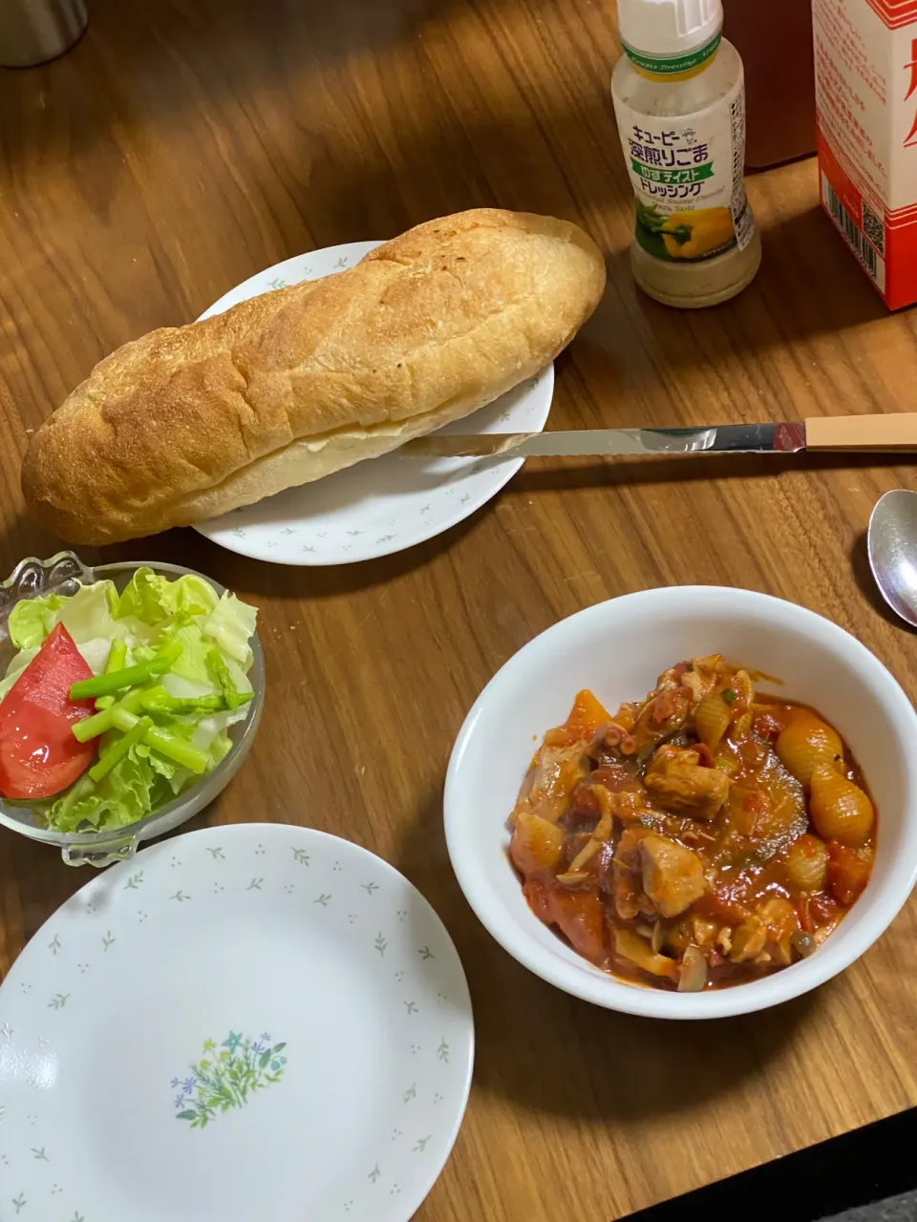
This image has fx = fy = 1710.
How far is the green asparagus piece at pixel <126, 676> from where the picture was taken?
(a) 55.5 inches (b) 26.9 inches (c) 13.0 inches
b

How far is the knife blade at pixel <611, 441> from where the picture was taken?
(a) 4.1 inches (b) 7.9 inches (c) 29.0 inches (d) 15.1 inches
c

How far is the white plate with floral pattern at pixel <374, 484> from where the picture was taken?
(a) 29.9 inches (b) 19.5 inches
a

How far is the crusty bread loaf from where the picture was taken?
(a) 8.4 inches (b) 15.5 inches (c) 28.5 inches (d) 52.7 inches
c

